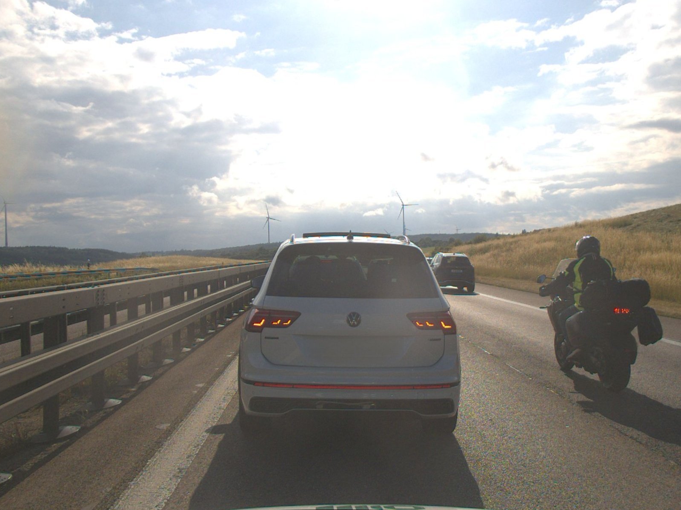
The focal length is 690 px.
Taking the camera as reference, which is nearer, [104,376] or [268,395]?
[268,395]

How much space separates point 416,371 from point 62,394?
265 centimetres

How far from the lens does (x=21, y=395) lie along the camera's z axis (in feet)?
15.2

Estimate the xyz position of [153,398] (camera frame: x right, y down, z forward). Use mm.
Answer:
(-2036, 1489, 7489)

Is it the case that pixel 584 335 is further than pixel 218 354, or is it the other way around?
pixel 218 354

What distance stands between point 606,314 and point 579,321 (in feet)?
1.29

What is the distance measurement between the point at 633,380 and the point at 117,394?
19.2 feet

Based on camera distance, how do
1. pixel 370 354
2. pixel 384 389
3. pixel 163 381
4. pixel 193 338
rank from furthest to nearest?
1. pixel 193 338
2. pixel 163 381
3. pixel 370 354
4. pixel 384 389

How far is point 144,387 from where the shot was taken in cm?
825

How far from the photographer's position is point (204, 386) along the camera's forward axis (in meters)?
7.90

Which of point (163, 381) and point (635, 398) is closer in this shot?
point (635, 398)

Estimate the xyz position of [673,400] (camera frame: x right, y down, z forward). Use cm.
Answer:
(350, 146, 727)

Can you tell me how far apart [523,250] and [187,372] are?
58.1 meters

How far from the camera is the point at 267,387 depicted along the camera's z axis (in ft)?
16.7

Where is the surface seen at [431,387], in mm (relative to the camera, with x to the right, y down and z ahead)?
(665, 929, 5041)

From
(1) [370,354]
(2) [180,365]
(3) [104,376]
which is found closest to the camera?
(1) [370,354]

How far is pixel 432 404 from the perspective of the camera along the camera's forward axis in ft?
16.4

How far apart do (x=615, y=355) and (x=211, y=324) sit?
10.7 meters

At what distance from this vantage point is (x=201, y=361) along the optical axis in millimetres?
9962

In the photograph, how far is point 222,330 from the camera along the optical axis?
1431 centimetres

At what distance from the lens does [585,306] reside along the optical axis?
314 inches

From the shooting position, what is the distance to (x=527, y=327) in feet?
49.1

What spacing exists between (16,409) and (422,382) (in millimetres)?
2751
